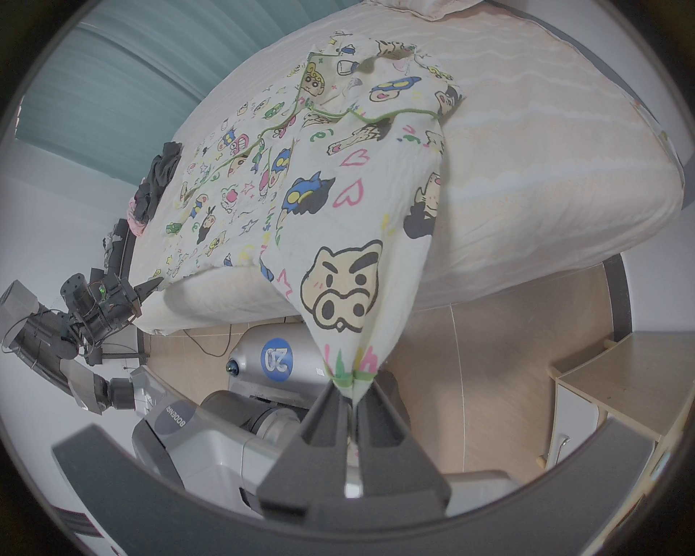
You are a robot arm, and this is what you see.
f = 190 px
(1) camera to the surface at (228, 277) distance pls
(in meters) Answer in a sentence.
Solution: The surface at (228, 277) sits 0.226 m from the camera.
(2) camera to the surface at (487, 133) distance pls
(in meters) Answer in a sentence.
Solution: The surface at (487, 133) sits 0.122 m from the camera.
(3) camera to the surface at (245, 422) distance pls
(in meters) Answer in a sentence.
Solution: The surface at (245, 422) sits 0.224 m from the camera.
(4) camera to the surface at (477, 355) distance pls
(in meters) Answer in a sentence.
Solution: The surface at (477, 355) sits 0.437 m from the camera.
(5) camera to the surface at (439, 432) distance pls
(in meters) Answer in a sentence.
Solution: The surface at (439, 432) sits 0.424 m from the camera.
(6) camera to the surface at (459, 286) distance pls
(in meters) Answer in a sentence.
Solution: The surface at (459, 286) sits 0.206 m from the camera.
